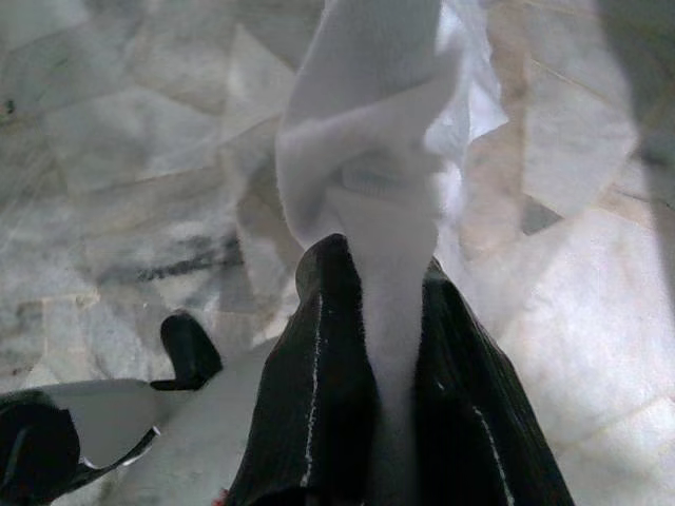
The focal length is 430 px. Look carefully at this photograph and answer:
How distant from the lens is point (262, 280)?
661 millimetres

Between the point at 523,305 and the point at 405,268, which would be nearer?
the point at 405,268

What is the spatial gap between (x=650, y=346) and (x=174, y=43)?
33.54 inches

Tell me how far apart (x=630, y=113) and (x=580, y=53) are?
0.107 metres

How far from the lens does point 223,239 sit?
0.673 meters

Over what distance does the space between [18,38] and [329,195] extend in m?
1.008

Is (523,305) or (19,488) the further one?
(523,305)

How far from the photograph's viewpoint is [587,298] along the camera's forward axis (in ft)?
1.953

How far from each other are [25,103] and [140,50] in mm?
254

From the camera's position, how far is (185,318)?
674 millimetres

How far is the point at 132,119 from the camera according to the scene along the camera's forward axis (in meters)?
0.715

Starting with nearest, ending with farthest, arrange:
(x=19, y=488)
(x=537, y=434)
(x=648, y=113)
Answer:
(x=537, y=434) → (x=19, y=488) → (x=648, y=113)

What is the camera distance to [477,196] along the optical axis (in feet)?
2.014

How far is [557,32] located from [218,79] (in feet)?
1.666

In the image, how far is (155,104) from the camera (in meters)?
0.707

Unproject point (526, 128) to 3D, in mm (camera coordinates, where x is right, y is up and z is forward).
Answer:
(267, 171, 604)

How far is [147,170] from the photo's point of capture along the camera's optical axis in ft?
2.299

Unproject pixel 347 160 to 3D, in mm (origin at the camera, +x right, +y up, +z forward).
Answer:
(2, 20, 97)

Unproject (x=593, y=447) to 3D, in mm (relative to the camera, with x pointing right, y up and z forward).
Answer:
(355, -277, 594)

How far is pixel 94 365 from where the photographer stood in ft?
2.318

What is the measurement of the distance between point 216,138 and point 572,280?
22.56 inches

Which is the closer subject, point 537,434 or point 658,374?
point 537,434

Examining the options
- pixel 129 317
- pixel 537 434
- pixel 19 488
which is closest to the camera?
pixel 537 434
